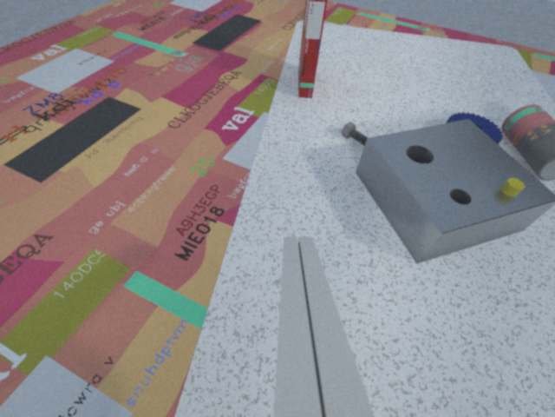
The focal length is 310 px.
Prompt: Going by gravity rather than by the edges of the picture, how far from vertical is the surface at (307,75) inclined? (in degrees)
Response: ~0 degrees.

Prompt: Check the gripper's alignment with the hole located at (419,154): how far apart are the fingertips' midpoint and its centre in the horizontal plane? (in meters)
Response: ~0.132 meters.

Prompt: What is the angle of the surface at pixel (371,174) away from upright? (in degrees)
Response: ~0 degrees.

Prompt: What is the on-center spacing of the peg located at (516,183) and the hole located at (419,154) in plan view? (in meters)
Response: ~0.059 meters.

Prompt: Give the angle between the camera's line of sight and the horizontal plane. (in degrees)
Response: ~52 degrees.

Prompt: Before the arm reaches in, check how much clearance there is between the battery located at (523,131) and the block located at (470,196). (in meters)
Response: ~0.046 meters.

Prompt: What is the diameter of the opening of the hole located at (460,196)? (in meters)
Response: ~0.013 meters.

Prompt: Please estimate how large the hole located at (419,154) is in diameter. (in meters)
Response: ~0.019 meters.

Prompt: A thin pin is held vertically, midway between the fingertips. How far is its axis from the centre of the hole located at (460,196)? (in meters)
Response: ~0.121 meters.

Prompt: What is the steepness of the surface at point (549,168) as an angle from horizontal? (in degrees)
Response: ~90 degrees.

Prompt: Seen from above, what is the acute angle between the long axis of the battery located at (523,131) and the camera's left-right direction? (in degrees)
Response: ~87 degrees.

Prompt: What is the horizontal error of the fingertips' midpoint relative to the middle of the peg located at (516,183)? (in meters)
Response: ~0.155 meters.

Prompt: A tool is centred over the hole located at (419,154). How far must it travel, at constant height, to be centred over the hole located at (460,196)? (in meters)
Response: ~0.041 meters.

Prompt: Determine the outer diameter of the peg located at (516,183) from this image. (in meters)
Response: ~0.010 meters.

